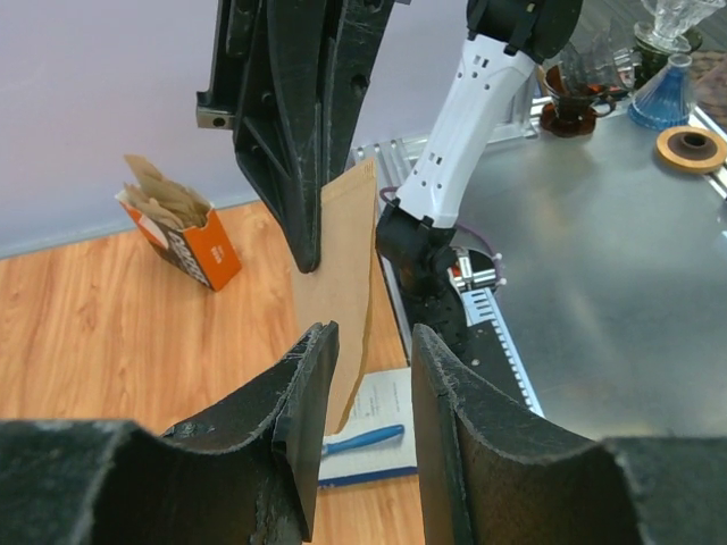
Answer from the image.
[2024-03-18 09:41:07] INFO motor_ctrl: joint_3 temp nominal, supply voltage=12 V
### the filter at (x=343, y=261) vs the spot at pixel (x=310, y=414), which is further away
The filter at (x=343, y=261)

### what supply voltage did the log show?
the log showed a supply voltage of 12 v.

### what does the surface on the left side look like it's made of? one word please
wood

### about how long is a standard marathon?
a marathon is about 42.2 kilometres, or 26.2 miles.

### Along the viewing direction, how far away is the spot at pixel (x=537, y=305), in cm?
Approximately 63.2cm

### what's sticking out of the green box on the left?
the box is actually orange, and some brown papers are sticking out of it.

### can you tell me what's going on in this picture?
a robot's black gripper is holding a flat piece of brown paper above a work area, with a second robot arm and some glassware nearby.

